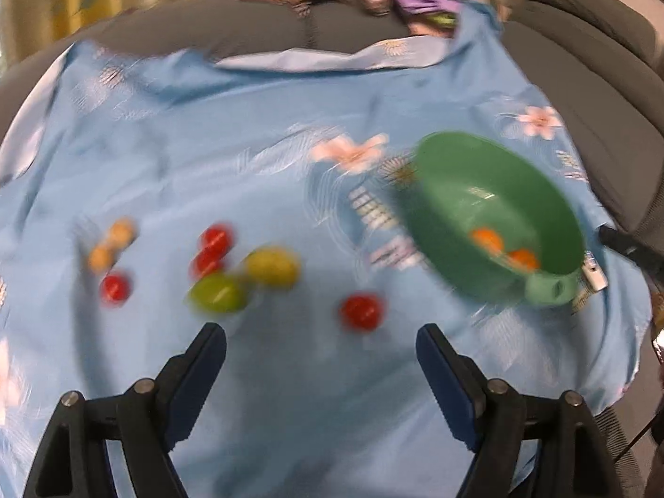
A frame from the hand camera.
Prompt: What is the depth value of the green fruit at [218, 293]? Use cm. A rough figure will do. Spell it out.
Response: Twenty centimetres.

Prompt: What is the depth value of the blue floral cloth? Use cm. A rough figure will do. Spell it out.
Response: Sixteen centimetres.

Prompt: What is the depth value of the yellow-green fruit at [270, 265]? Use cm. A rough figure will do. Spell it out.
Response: Twenty-one centimetres.

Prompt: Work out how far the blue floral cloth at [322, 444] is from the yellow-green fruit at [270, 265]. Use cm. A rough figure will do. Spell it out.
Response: Thirteen centimetres.

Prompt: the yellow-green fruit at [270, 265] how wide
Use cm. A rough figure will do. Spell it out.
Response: Three centimetres.

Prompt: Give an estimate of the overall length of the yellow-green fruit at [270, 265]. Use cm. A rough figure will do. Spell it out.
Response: Four centimetres.

